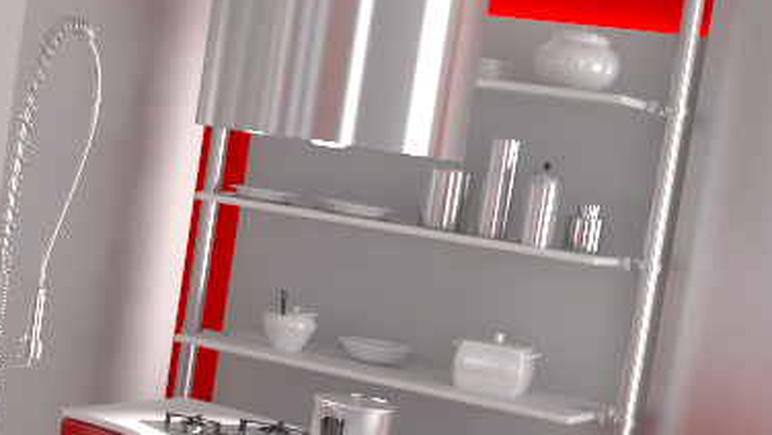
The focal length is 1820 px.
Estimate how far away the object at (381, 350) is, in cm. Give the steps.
Edge pixels: (339, 340), (413, 351)
True size ≈ 26.4 cm
Apparent size = √((413 − 339)² + (351 − 340)²) = 75 px
Distance from the camera = focal length × true size ÷ apparent size = 1820 × 26.4 ÷ 75 = 640.6 cm
